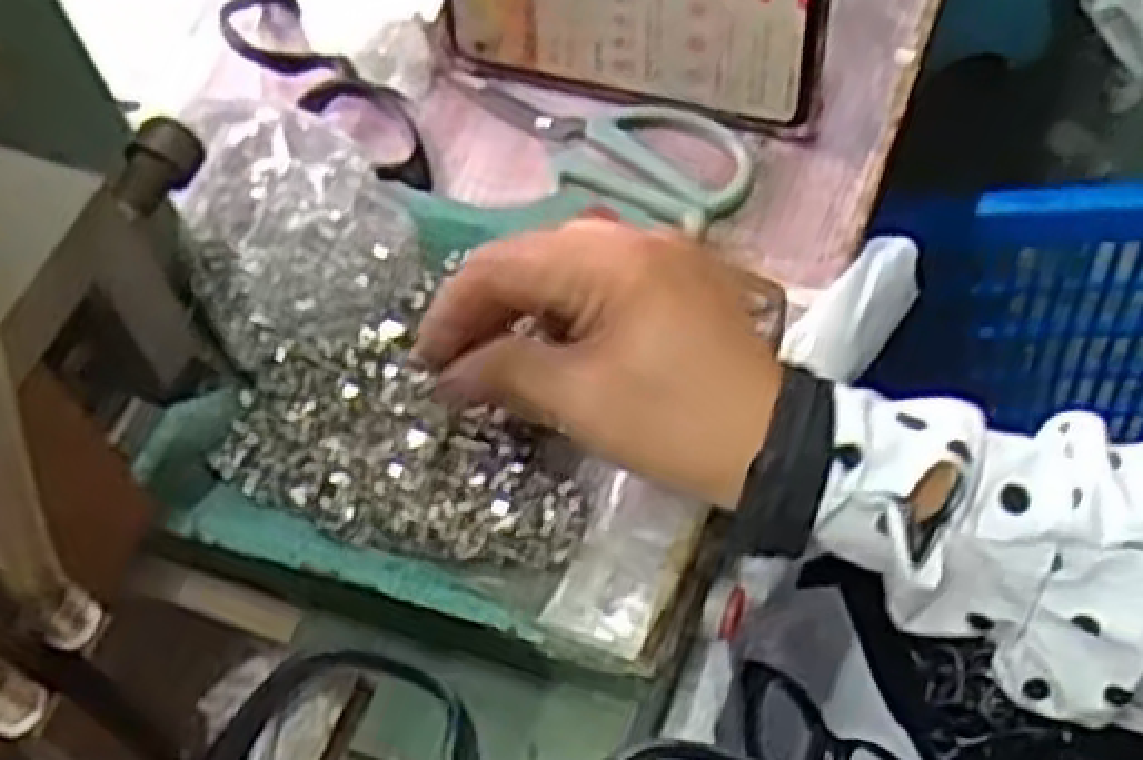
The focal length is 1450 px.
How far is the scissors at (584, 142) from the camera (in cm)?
61.2
